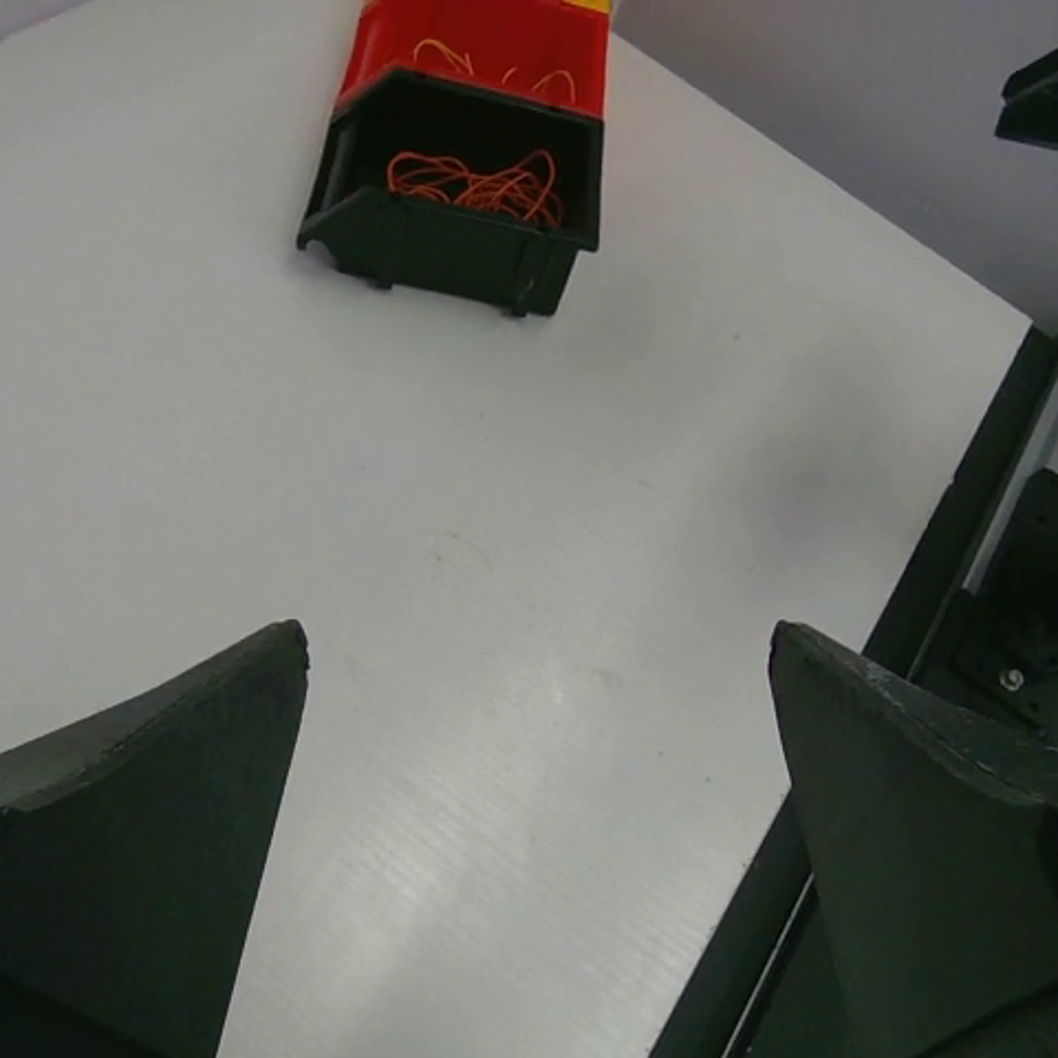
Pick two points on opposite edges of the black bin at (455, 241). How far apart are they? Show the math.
Physical size ≈ 13.5 cm
Edges: (435, 289), (487, 91)
Size in pixels = √((487 − 435)² + (289 − 91)²) = 205 px
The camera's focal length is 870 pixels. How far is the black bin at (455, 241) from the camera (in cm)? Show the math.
Depth = focal length × physical size ÷ size in pixels = 870 × 13.5 ÷ 205 = 57.3 cm
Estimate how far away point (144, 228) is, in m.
0.538
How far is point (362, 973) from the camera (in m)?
0.383
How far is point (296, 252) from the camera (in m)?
0.558
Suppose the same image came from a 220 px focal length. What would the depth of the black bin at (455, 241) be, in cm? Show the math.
Depth = focal length × physical size ÷ size in pixels = 220 × 13.5 ÷ 205 = 14.5 cm
